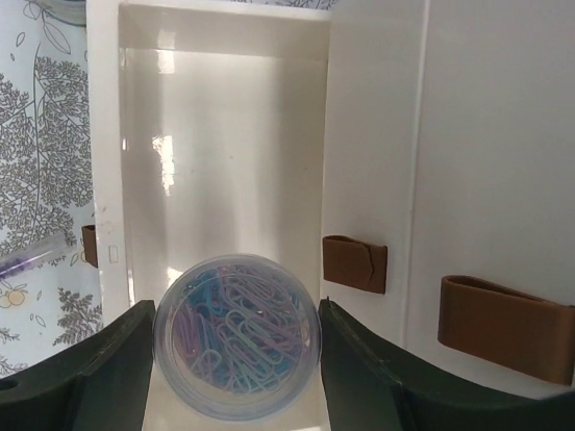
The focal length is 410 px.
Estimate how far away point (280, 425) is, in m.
0.251
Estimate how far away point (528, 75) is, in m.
0.104
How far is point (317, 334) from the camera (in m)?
0.142
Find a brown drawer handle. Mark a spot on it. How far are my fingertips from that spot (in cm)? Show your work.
Where the fingertips would meet: pixel (238, 307), depth ≈ 14.9 cm
Brown drawer handle: pixel (523, 332), depth ≈ 10.3 cm
Ahead = object depth - fingertip depth = 10.3 - 14.9 = -4.6 cm
Right of the fingertips ≈ 7.3 cm
Down from the fingertips ≈ 0.1 cm
Straight-line distance = √(ahead² + right² + down²) = √((-4.6)² + 7.3² + 0.1²) = 8.6 cm
